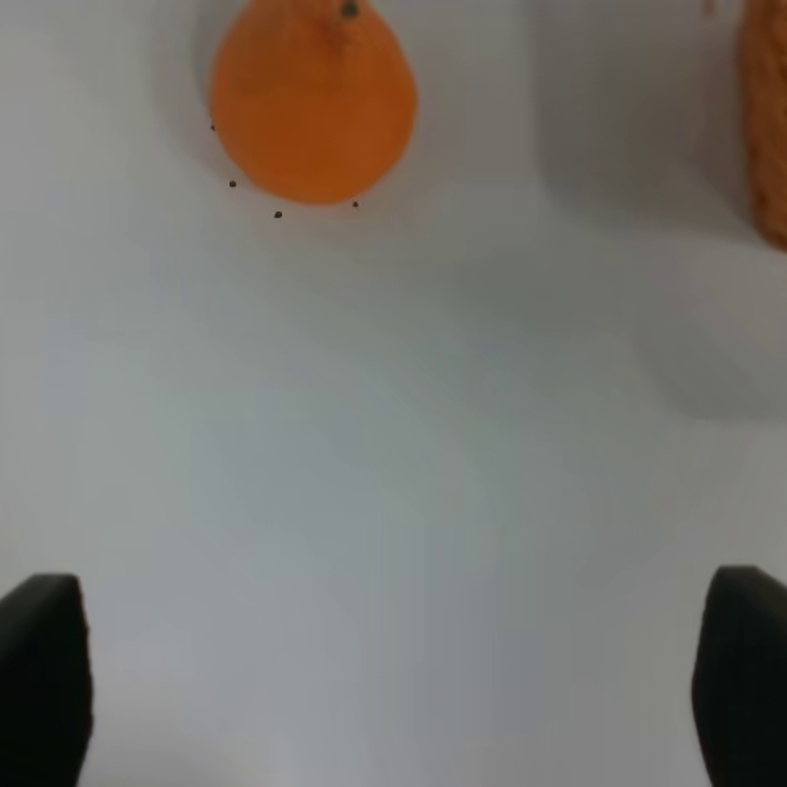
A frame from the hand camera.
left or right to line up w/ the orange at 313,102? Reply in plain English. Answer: Compared with the jaws, the orange at 313,102 is off to the left.
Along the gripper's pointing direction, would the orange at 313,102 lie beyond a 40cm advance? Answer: No
